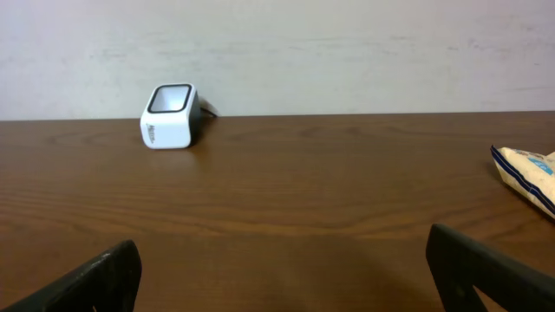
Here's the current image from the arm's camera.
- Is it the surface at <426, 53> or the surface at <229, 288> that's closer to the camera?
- Looks like the surface at <229, 288>.
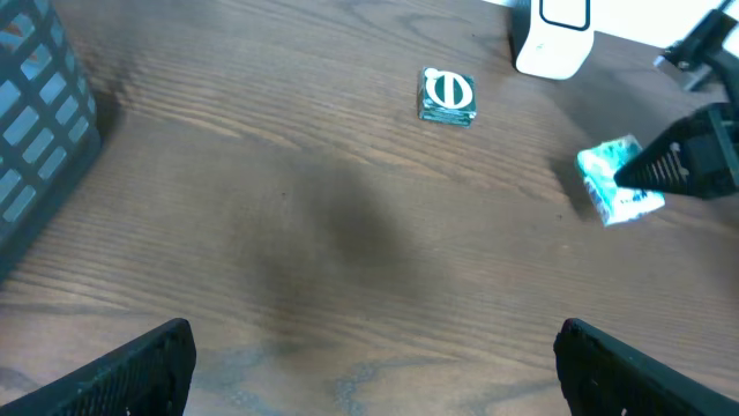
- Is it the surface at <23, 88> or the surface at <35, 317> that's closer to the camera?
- Looks like the surface at <23, 88>.
